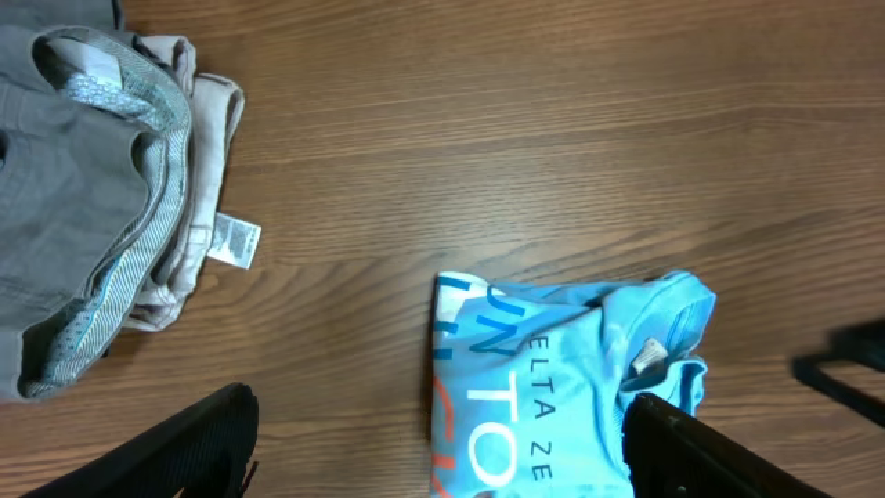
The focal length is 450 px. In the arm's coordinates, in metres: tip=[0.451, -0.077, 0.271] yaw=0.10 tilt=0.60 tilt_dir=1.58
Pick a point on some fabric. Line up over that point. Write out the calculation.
Fabric: pixel (542, 378)
Where the gripper would land: (420, 337)
Gap right in the image ≈ 0.081 m
Gap up in the image ≈ -0.022 m
Image right, in the arm's axes = (cos(yaw), sin(yaw)) = (cos(0.10), sin(0.10)) = (0.995, 0.100)
Image up, in the arm's axes = (-sin(yaw), cos(yaw)) = (-0.100, 0.995)
Move = gap right × image right + gap up × image up = 0.081 × (0.995, 0.100) + (-0.022) × (-0.100, 0.995) = (0.083, -0.014) m
New position = tip + move = (0.451, -0.077) + (0.083, -0.014) = (0.534, -0.091) m
Length of the move = √(0.083² + (-0.014)²) = 0.084 m
Lined up to begin with (within 0.02 m)? 0.084 ≥ 0.02, so no
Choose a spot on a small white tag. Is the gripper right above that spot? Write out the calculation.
Small white tag: pixel (235, 234)
Where the gripper would land: (420, 337)
Gap right in the image ≈ -0.153 m
Gap up in the image ≈ 0.082 m
Image right, in the arm's axes = (cos(yaw), sin(yaw)) = (cos(0.10), sin(0.10)) = (0.995, 0.100)
Image up, in the arm's axes = (-sin(yaw), cos(yaw)) = (-0.100, 0.995)
Move = gap right × image right + gap up × image up = -0.153 × (0.995, 0.100) + 0.082 × (-0.100, 0.995) = (-0.160, 0.066) m
New position = tip + move = (0.451, -0.077) + (-0.160, 0.066) = (0.291, -0.011) m
Length of the move = √((-0.160)² + 0.066²) = 0.173 m
Lined up (within 0.02 m)? 0.173 ≥ 0.02, so no
